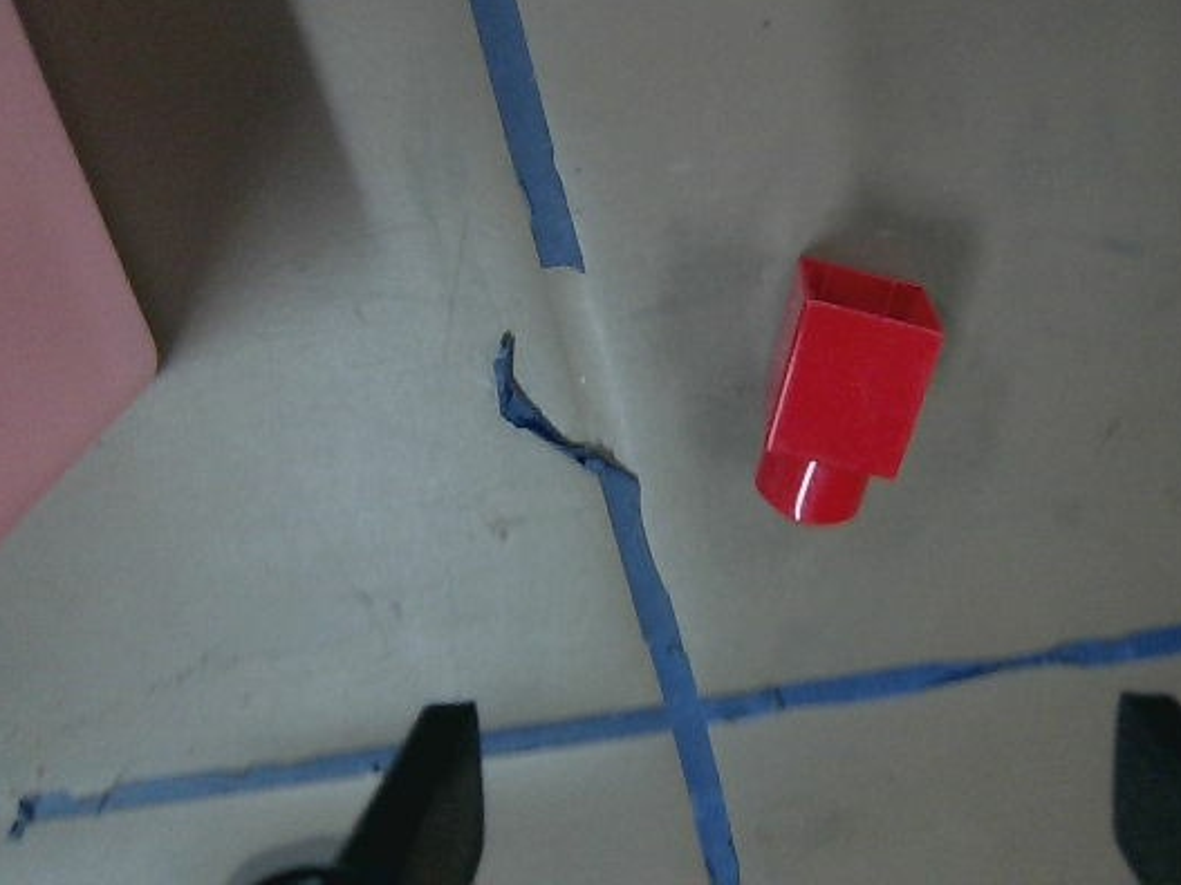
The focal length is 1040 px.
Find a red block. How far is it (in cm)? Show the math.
Position in the image: (861, 341)
Edge pixels: (816, 524), (878, 276)
Size in the image = √((878 − 816)² + (524 − 276)²) = 256 px
True size ≈ 6.0 cm
Distance = focal length × true size ÷ size in the image = 1040 × 6.0 ÷ 256 = 24.4 cm
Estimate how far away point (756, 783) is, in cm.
30.6
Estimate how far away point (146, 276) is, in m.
0.253
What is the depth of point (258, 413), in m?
0.266
